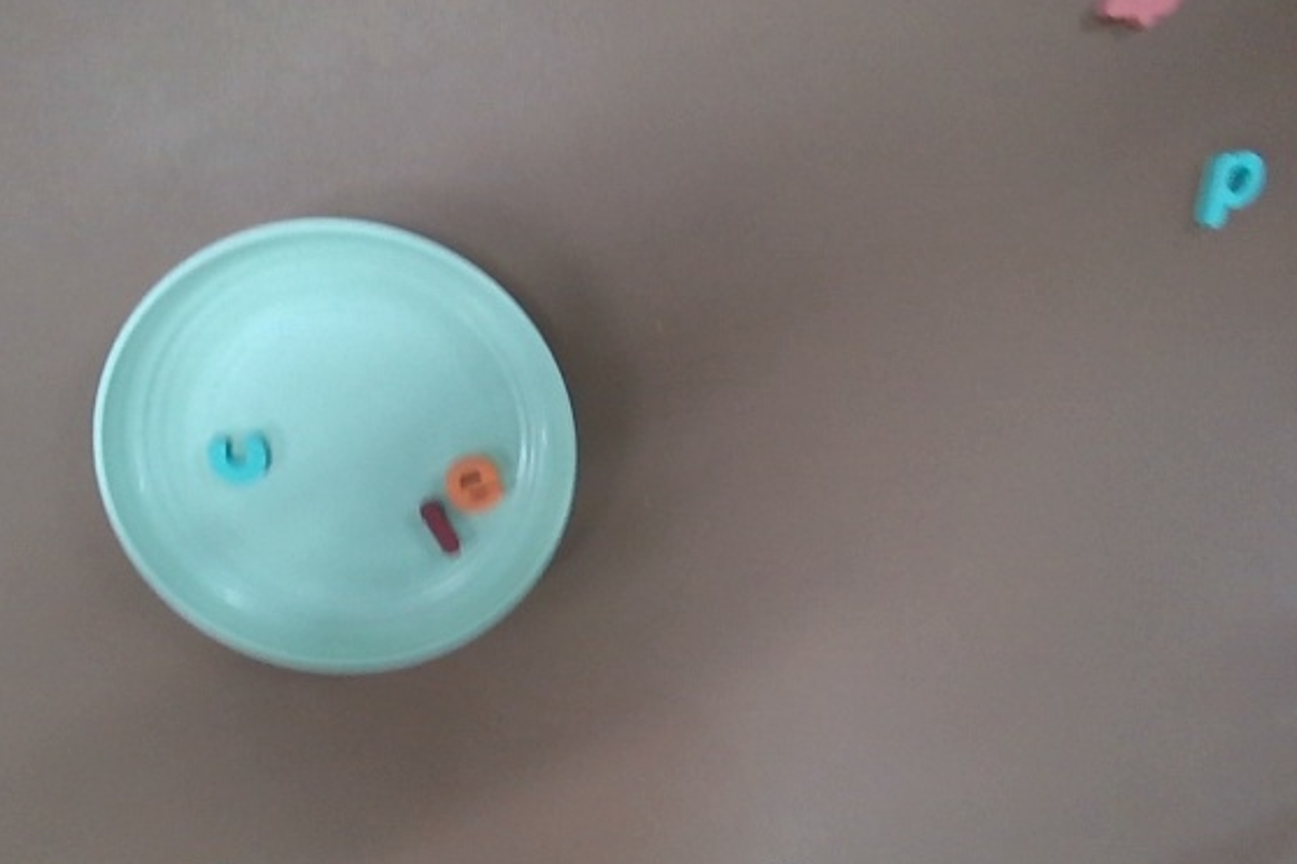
### Looking at the picture, what's the actual width of the green plate located at x=336, y=282?
a) 75.6 cm b) 148.0 cm c) 19.7 cm d) 38.6 cm
c

### Can you tell how far the green plate located at x=336, y=282 is from the camera?
a) 36.3 cm b) 157.8 cm c) 75.7 cm d) 17.4 cm
a

